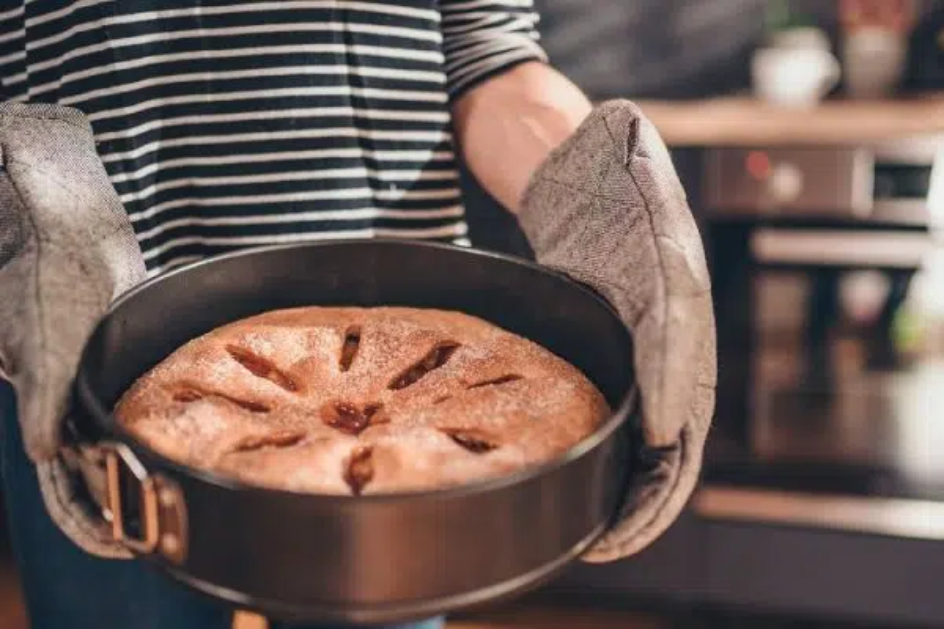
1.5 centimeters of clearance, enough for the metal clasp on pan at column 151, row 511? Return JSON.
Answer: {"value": false}
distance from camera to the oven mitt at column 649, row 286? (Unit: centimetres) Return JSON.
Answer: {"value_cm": 82.3}
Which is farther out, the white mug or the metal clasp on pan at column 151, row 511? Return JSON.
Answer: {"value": "white mug"}
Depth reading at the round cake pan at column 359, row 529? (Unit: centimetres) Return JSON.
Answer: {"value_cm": 71.2}
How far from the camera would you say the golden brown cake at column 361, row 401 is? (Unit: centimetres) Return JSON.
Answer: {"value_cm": 86.0}
